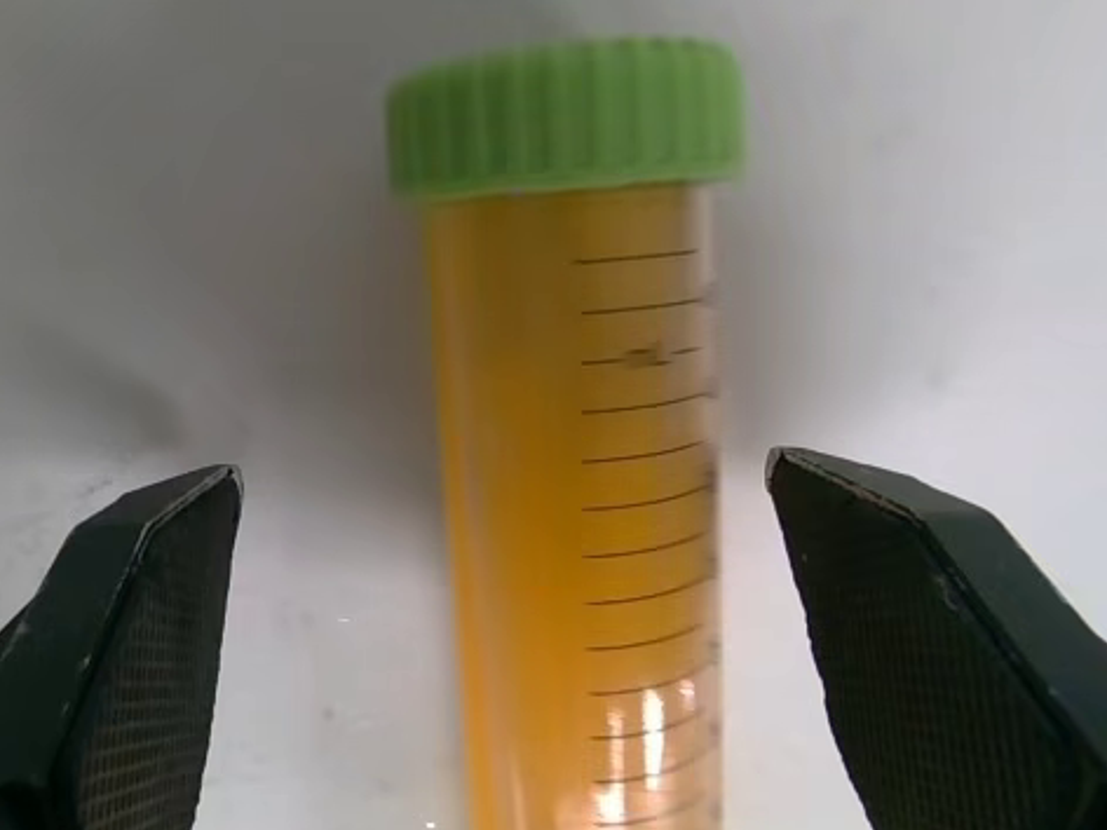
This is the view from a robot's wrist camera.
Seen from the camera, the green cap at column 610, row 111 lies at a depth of 0.08m.
